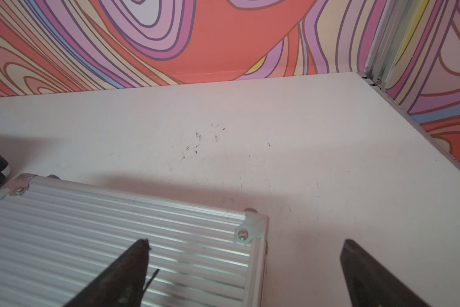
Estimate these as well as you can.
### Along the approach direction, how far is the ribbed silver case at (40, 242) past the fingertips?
The ribbed silver case at (40, 242) is 2.0 cm ahead.

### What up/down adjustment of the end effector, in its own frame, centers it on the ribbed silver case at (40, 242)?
The up/down offset of the ribbed silver case at (40, 242) from the tool axis, in the gripper's frame, is 2.1 cm down.

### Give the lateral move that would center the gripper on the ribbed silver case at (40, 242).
Roughly 12.5 cm to the left for the ribbed silver case at (40, 242).

